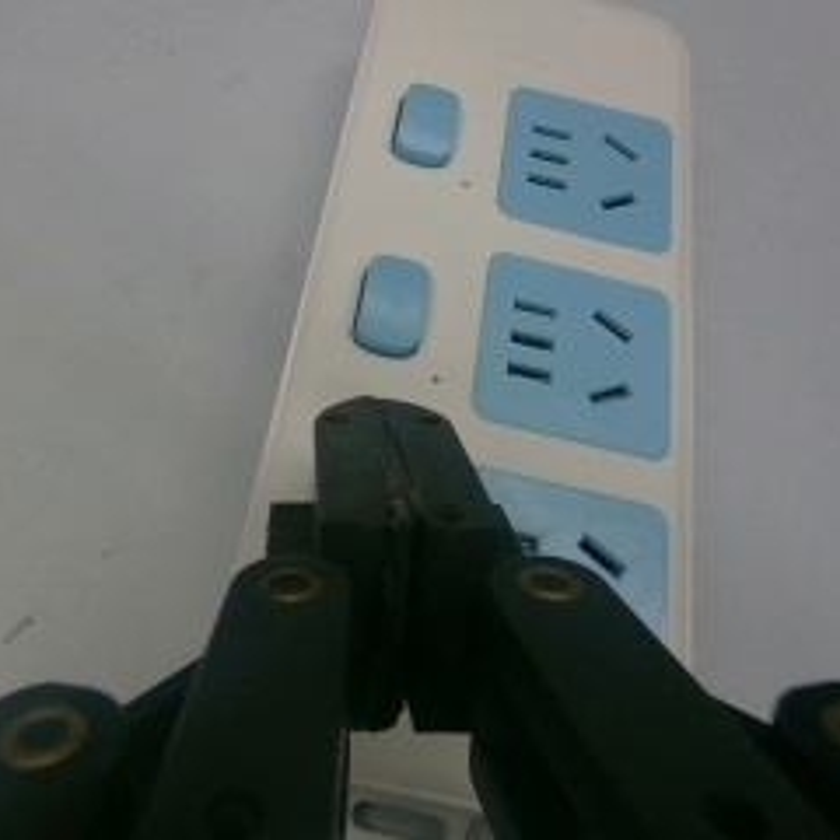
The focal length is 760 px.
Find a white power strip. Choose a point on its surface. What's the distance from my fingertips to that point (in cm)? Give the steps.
Where the fingertips would meet: pixel (370, 463), depth ≈ 11.2 cm
White power strip: pixel (498, 299), depth ≈ 13.4 cm
Forward = object depth - fingertip depth = 13.4 - 11.2 = 2.2 cm
Right of the fingertips ≈ 2.4 cm
Down from the fingertips ≈ -2.8 cm
Total distance = √(forward² + right² + down²) = √(2.2² + 2.4² + (-2.8)²) = 4.3 cm
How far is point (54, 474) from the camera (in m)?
0.143
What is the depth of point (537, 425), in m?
0.125
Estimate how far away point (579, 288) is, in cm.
13.7
